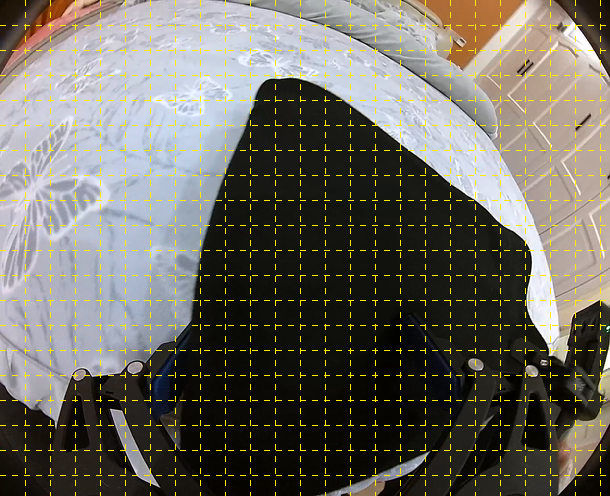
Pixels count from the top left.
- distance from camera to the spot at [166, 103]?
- 156mm
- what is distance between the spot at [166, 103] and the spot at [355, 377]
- 251mm
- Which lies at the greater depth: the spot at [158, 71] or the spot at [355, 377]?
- the spot at [158, 71]
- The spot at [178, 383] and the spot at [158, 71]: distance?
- 297mm
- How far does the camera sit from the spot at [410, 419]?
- 95mm
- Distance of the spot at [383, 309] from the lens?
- 113mm
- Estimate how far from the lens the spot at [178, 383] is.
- 68mm
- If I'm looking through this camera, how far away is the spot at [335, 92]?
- 263mm
